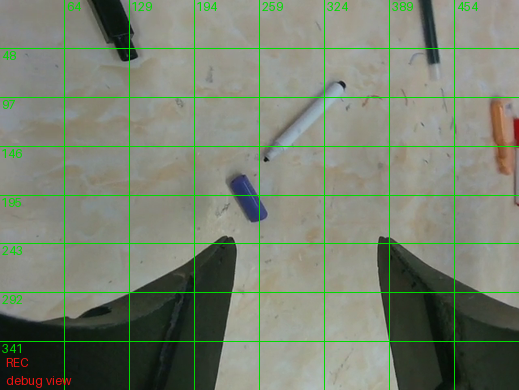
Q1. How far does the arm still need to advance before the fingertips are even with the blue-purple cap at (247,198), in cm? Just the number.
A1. 6.2

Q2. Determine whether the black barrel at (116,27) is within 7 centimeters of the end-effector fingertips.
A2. no

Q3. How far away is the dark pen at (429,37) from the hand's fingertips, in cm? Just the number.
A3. 24.9

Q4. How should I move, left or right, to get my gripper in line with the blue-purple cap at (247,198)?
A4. left

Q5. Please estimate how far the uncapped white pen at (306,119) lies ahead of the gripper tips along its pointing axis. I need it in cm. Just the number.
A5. 11.4

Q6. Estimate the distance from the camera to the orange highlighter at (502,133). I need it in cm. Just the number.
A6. 37.5

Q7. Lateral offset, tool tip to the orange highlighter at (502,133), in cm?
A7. right by 21.3

